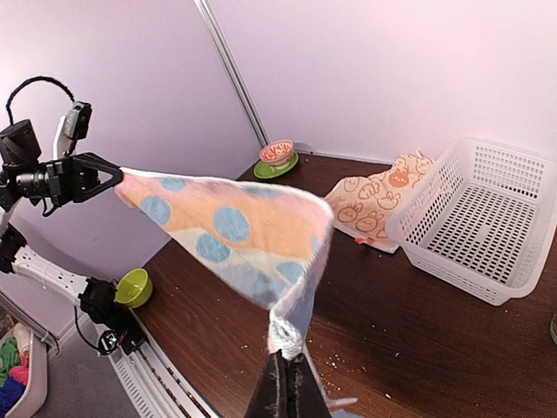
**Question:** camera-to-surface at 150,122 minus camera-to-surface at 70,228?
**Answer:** 11.7 cm behind.

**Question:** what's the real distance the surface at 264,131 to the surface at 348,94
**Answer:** Roughly 42.9 cm.

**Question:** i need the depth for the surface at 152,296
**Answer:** 68.8 cm, roughly.

